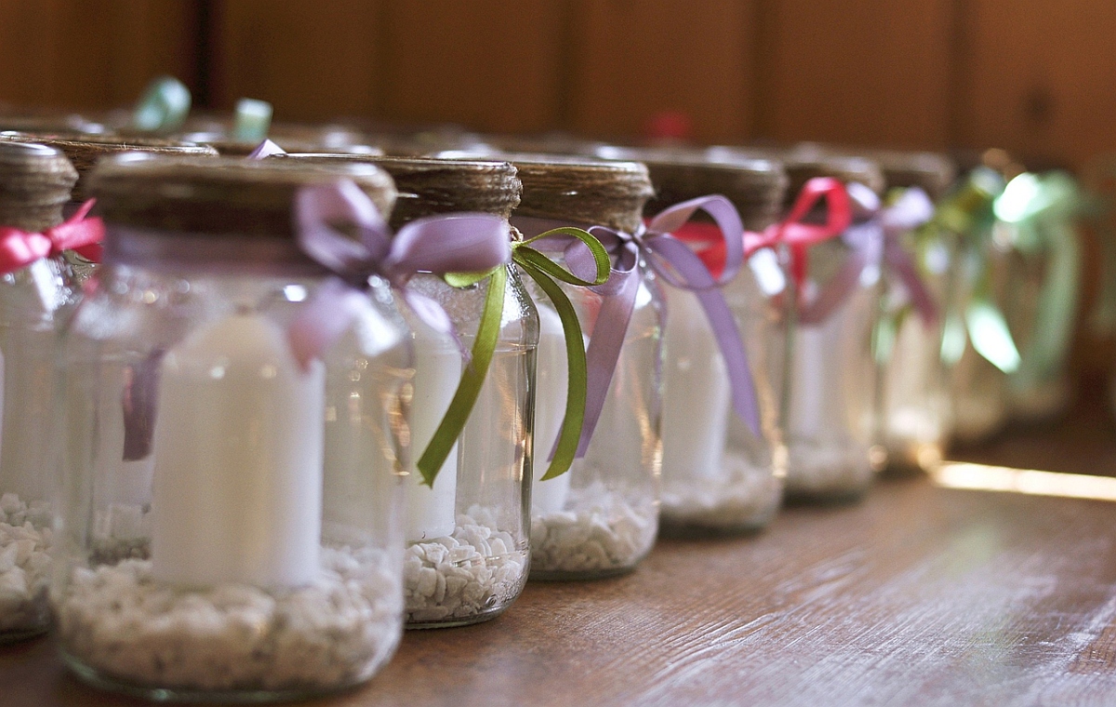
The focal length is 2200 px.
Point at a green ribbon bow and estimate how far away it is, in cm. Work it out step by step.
Location: (491, 340)
Edge pixels: (433, 484), (574, 229)
Apparent span = sqrt((574 - 433)**2 + (484 - 229)**2) = 291 px
Physical span ~ 8.8 cm
Distance from the camera = focal length * physical span / apparent span = 2200 * 8.8 / 291 = 66.5 cm
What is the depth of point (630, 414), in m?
0.739
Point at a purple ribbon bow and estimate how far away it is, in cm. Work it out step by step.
Location: (673, 274)
Edge pixels: (581, 456), (680, 204)
Apparent span = sqrt((680 - 581)**2 + (456 - 204)**2) = 271 px
Physical span ~ 8.9 cm
Distance from the camera = focal length * physical span / apparent span = 2200 * 8.9 / 271 = 72.3 cm
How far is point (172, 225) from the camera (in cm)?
53.9
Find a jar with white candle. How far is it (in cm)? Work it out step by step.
Location: (225, 446)
Edge pixels: (212, 160), (239, 696)
Apparent span = sqrt((239 - 212)**2 + (696 - 160)**2) = 537 px
Physical span ~ 13.7 cm
Distance from the camera = focal length * physical span / apparent span = 2200 * 13.7 / 537 = 56.1 cm
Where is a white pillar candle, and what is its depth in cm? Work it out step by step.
Location: (236, 460)
Edge pixels: (234, 580), (241, 313)
Apparent span = sqrt((241 - 234)**2 + (580 - 313)**2) = 267 px
Physical span ~ 6.8 cm
Distance from the camera = focal length * physical span / apparent span = 2200 * 6.8 / 267 = 56.0 cm
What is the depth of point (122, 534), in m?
0.587
